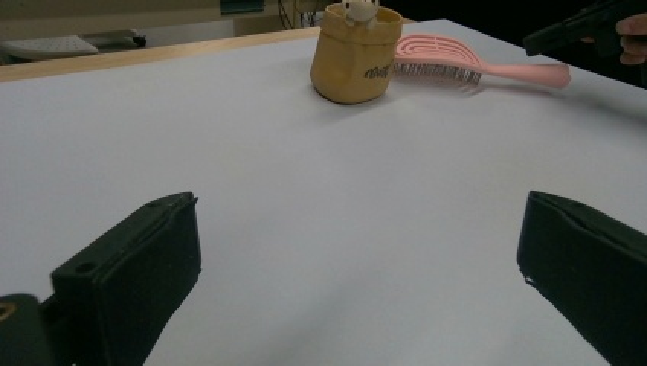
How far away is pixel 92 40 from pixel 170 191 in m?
2.009

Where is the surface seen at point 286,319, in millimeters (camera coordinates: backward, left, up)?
(-159, 18, -66)

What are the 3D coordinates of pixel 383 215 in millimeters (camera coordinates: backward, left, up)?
(-220, -40, -22)

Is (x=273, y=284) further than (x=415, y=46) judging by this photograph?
No

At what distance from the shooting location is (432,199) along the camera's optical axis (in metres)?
0.239

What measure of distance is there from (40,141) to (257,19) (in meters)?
1.672

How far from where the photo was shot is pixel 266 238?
0.195 metres

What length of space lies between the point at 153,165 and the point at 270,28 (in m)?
1.669

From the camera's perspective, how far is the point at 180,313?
0.155 metres

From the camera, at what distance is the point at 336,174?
248 millimetres

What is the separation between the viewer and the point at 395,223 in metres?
0.216

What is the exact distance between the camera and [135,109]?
284mm

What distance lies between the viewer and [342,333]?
157 millimetres

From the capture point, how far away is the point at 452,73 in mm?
416

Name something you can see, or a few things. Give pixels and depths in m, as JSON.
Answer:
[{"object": "cup", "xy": [354, 58], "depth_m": 0.302}]

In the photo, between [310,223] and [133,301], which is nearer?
[133,301]

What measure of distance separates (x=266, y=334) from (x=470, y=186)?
186 mm

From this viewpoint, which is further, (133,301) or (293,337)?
(293,337)
